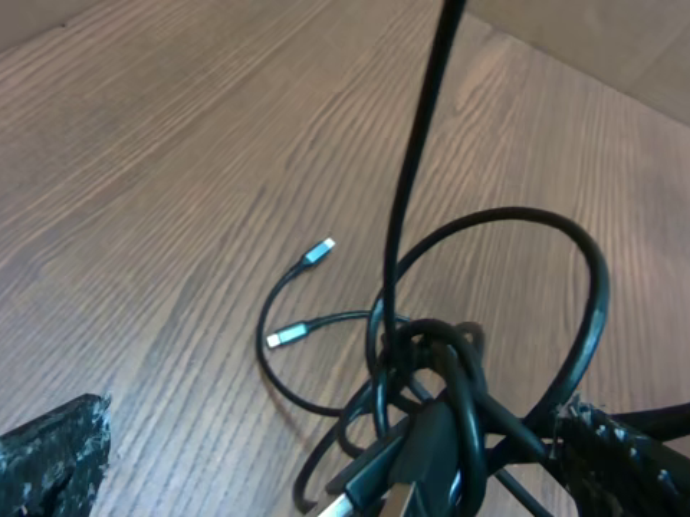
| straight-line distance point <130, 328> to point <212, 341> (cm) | 5.2 |
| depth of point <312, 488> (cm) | 27.5 |
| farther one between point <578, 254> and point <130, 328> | point <578, 254> |
